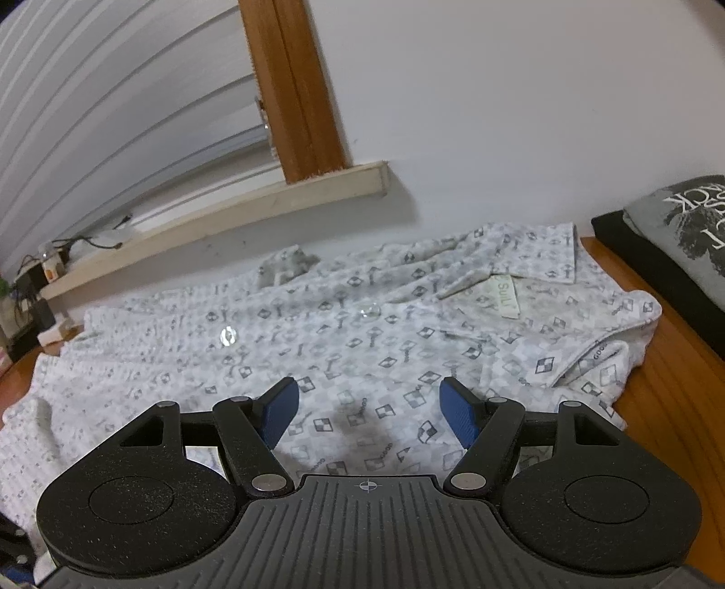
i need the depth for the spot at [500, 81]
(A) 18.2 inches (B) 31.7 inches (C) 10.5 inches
C
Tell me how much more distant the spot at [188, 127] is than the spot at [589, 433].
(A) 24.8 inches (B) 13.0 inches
B
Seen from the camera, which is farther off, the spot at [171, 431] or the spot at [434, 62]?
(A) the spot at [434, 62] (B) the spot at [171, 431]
A
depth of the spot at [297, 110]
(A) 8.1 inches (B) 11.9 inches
B
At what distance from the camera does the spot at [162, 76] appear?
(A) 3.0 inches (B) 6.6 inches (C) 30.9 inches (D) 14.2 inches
D
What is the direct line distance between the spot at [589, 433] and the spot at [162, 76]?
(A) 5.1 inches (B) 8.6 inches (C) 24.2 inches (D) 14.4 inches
C
